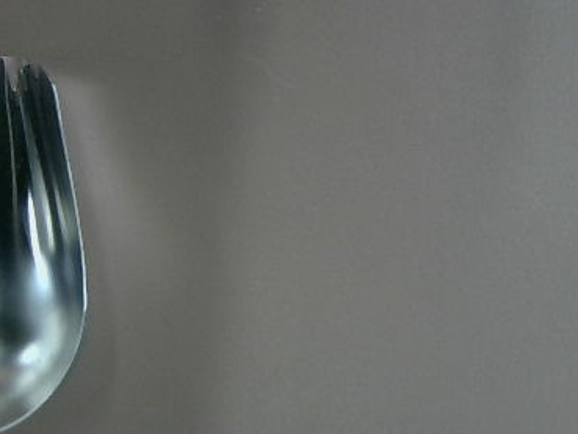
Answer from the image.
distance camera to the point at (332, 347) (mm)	307
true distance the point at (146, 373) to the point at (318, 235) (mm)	94
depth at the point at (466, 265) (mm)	298
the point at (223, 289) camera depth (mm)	307
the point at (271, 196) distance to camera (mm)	299
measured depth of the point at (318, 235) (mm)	300
